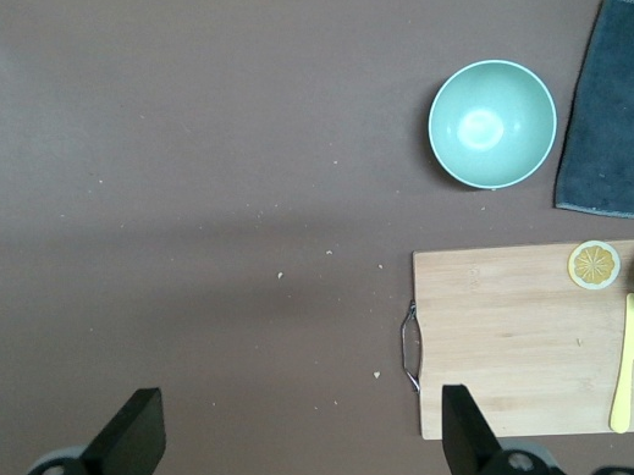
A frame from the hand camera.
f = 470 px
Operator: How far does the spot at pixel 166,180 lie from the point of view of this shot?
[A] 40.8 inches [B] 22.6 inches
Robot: B
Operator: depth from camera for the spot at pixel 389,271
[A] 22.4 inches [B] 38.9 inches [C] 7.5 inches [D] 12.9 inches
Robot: A
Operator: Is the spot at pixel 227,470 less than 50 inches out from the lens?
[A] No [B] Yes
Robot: B
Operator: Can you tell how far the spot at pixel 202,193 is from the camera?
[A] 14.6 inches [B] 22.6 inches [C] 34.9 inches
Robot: B
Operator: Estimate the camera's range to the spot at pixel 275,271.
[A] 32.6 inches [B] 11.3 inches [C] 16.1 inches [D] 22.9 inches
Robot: D
